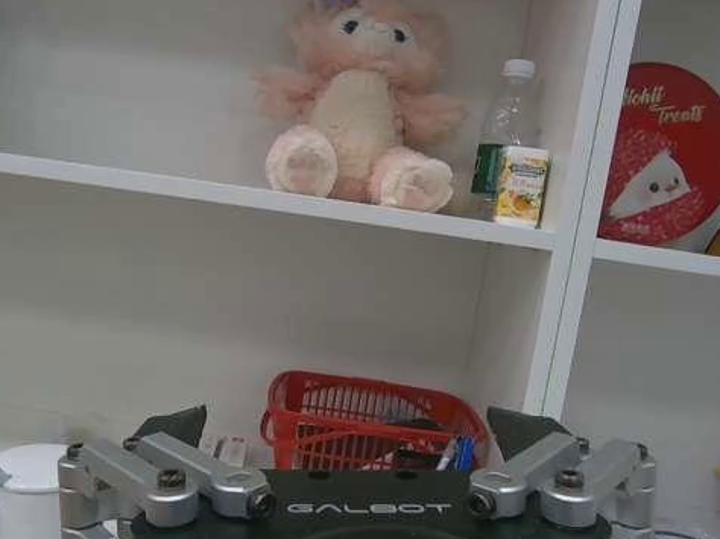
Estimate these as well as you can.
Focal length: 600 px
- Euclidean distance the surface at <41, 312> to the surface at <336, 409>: 43 cm
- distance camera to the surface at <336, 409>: 81 cm
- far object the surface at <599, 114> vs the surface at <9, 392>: The surface at <9, 392>
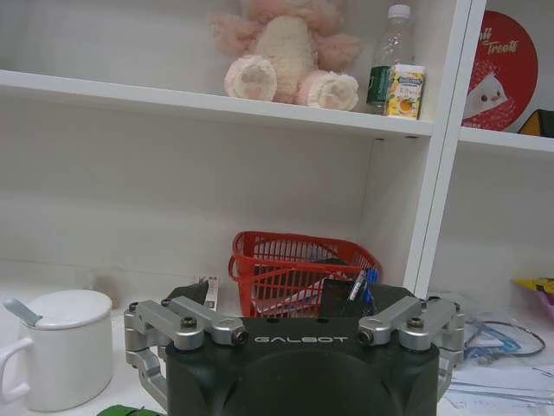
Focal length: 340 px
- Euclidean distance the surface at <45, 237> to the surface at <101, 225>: 12 cm
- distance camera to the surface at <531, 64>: 60 cm
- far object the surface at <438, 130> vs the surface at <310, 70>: The surface at <310, 70>
